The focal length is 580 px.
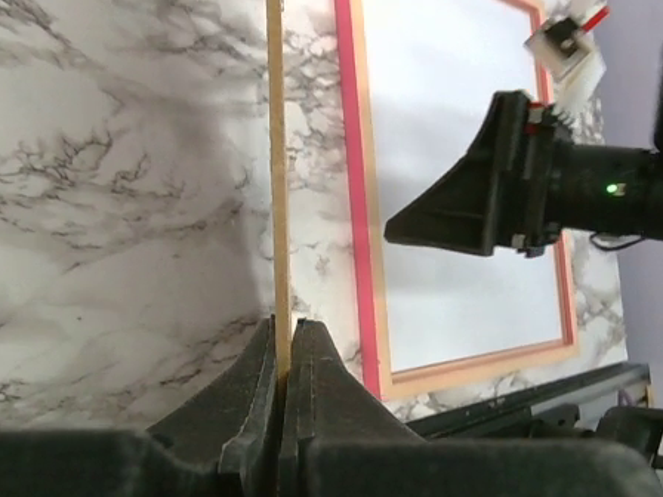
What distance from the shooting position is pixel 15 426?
0.32 meters

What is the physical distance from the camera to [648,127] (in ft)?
2.64

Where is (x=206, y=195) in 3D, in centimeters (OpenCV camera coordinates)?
(-8.9, -3.7, 40.9)

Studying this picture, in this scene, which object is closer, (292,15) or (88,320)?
(88,320)

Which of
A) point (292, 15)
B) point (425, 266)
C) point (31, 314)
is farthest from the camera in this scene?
point (425, 266)

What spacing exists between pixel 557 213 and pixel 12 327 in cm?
33.6

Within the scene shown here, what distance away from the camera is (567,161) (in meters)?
0.36

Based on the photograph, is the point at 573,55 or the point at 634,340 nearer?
the point at 573,55

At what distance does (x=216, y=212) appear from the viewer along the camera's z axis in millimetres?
413

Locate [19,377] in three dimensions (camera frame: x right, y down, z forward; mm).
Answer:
(-176, 73, 320)

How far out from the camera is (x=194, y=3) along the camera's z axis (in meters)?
0.42

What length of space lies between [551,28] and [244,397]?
0.36 metres

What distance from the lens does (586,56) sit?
37.1 cm

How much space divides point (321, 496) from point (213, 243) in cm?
38.7

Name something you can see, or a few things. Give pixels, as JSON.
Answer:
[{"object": "brown backing board", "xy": [274, 122]}]

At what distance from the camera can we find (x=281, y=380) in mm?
100

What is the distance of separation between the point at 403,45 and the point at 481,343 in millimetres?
309

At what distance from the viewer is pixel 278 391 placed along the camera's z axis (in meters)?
0.10
